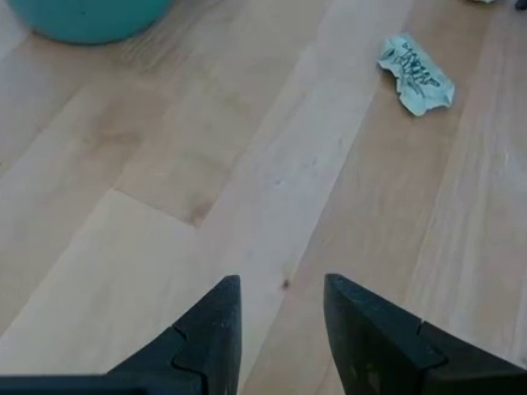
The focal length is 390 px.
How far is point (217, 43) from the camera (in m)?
0.222
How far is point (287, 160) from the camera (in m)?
0.192
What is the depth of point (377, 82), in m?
0.218
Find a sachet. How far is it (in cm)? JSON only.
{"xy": [415, 75], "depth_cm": 21.7}
